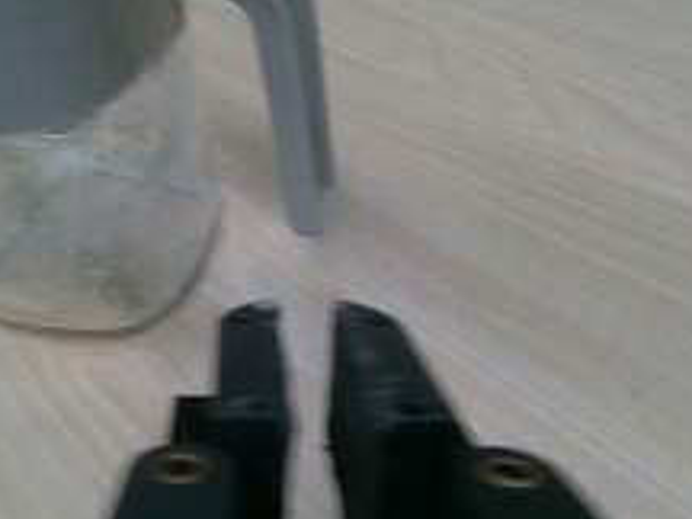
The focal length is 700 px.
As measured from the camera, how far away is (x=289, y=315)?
0.189 m

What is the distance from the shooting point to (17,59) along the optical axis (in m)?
0.121

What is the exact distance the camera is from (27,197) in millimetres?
144

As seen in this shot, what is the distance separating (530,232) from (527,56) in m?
0.095

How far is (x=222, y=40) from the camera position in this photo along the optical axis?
0.291 m

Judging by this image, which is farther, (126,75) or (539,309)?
(539,309)

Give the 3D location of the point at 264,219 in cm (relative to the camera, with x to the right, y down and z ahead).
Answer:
(-2.6, -1.2, 21.5)

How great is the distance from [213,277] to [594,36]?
17.9 centimetres

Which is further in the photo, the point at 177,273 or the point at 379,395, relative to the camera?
the point at 177,273

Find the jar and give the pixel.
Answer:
(36, 126)

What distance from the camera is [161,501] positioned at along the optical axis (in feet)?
0.204

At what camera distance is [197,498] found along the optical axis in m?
0.063

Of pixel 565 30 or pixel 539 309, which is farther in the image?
pixel 565 30

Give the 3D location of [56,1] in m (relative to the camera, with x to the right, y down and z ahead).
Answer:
(-0.051, -0.046, 0.119)

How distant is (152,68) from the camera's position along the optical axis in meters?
0.147

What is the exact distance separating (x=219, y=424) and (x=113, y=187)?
3.72 inches

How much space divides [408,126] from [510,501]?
193 mm

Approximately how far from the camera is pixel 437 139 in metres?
0.242
